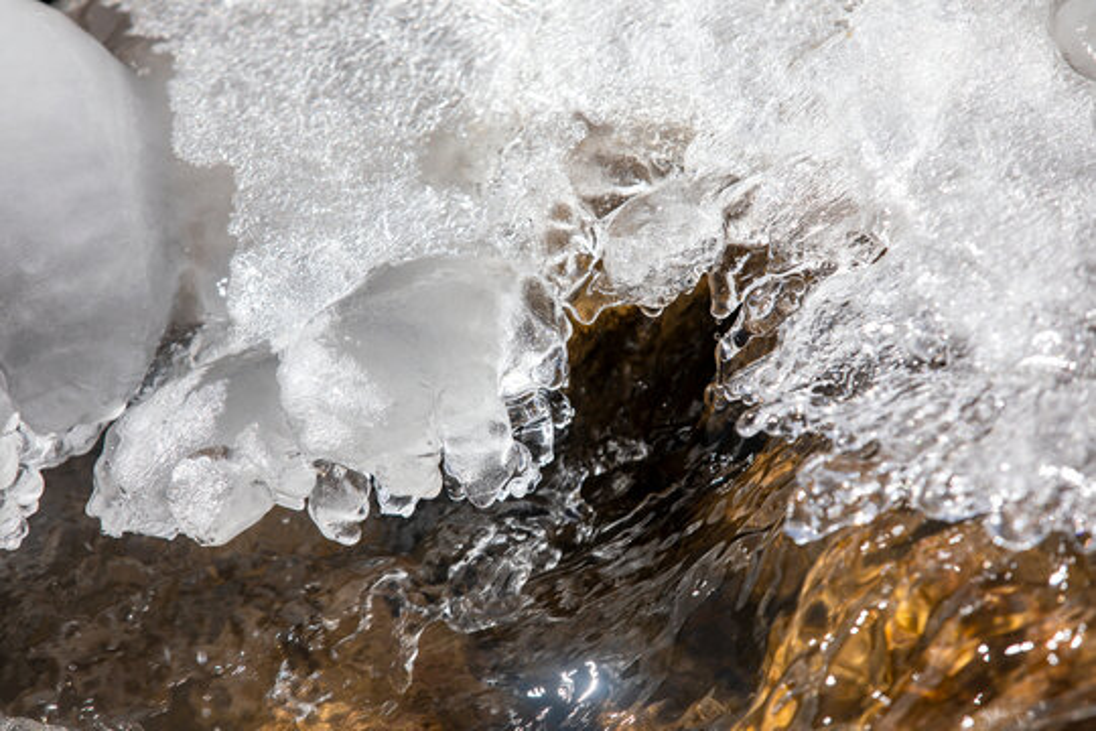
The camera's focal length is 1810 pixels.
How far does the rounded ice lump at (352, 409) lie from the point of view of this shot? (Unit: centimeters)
Approximately 61.7 cm.
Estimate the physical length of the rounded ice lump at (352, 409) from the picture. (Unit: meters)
About 0.180 m.
